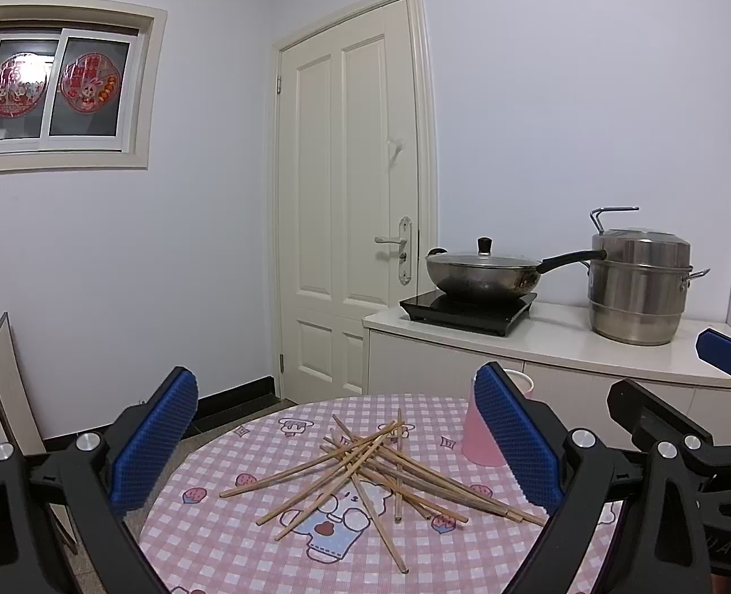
Query: quick check: the point at (178,507) or the point at (355,312) closer to cam?
Result: The point at (178,507), I think.
Query: quick check: the point at (210,471) or the point at (278,236) closer to cam?
Result: The point at (210,471), I think.
Query: quick check: the point at (182,3) or the point at (511,344) closer to cam?
Result: The point at (511,344), I think.
Query: quick q: the point at (409,49) under 22 inches from the cam? (yes/no)
Result: No
Query: If I drew a straight line from the point at (278,236) to the point at (511,344), how long would it be?
Result: Best guess: 54.9 inches.
Query: need distance the point at (178,507) to the point at (210,471)
Result: Just about 3.0 inches.
